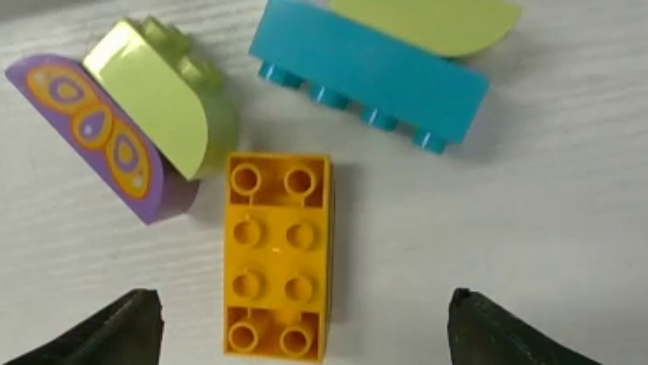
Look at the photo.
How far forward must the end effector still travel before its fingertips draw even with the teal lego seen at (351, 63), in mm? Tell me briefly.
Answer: 68 millimeters in the pointing direction.
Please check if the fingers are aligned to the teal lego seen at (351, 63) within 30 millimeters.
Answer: yep
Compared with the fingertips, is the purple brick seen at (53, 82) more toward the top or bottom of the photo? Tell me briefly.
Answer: The purple brick seen at (53, 82) is closer to the top edge than the fingertips.
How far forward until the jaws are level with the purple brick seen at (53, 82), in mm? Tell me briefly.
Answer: 75 millimeters in the pointing direction.
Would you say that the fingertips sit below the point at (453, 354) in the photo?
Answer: Nope.
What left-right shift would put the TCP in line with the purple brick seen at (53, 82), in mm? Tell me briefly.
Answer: Just about 72 millimeters to the left.
